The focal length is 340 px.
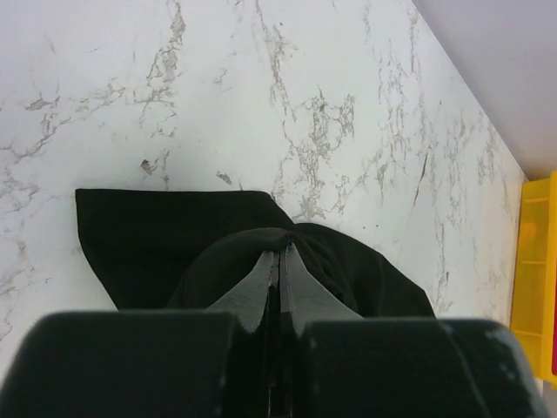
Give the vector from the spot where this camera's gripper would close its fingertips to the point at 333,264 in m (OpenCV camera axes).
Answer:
(0.050, 0.034, 0.182)

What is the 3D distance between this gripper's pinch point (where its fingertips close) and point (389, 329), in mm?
117

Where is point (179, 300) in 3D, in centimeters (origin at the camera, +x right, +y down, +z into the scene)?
(-6.2, 5.4, 20.3)

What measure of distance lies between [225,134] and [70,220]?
0.132 m

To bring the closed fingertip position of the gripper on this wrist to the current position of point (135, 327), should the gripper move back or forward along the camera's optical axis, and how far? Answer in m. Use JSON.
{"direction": "back", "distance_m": 0.116}

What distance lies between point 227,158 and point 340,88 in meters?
0.169

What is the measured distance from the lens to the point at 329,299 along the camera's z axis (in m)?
0.087

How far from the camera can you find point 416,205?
44.3cm

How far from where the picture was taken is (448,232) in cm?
48.6

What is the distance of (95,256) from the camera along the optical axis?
8.52 inches

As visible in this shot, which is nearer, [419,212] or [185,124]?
[185,124]

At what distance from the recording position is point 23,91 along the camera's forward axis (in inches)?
8.02

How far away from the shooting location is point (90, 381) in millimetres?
30

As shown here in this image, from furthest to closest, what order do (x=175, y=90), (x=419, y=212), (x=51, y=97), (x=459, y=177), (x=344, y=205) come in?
(x=459, y=177) → (x=419, y=212) → (x=344, y=205) → (x=175, y=90) → (x=51, y=97)

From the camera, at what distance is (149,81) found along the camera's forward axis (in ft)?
0.819

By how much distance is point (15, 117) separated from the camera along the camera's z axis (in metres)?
0.200

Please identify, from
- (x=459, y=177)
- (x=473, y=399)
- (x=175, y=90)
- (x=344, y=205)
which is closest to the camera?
(x=473, y=399)

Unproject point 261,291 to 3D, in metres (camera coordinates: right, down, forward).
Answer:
(-0.006, 0.022, 0.092)

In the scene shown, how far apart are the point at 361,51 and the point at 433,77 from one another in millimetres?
163

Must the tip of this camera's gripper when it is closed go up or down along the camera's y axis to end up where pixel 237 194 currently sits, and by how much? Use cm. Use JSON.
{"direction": "up", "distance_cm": 3.2}

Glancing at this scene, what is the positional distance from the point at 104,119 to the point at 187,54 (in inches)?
3.42

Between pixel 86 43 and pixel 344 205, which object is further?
pixel 344 205

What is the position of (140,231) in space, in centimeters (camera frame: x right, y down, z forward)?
(-9.8, 1.4, 23.3)

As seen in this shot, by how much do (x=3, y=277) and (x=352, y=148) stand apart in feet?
1.045

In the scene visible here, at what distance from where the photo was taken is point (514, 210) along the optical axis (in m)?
0.640

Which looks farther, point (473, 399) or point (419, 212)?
point (419, 212)
